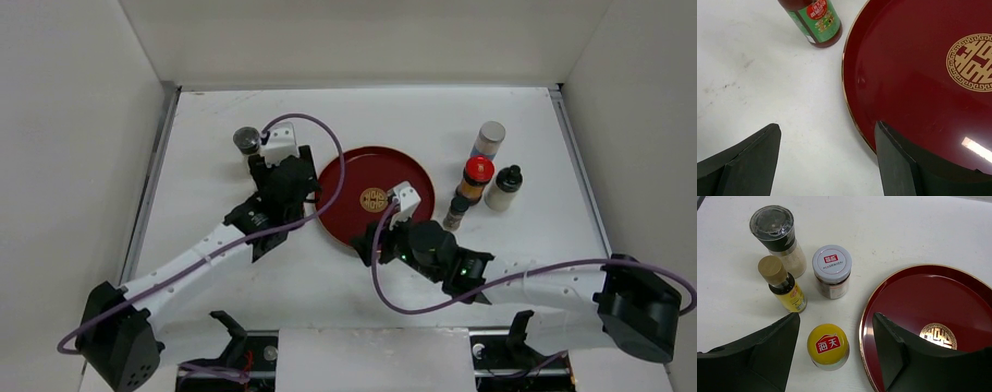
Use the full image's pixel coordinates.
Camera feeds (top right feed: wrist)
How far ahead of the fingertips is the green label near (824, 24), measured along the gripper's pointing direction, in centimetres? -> About 17.9cm.
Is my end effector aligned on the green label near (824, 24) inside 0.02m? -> No.
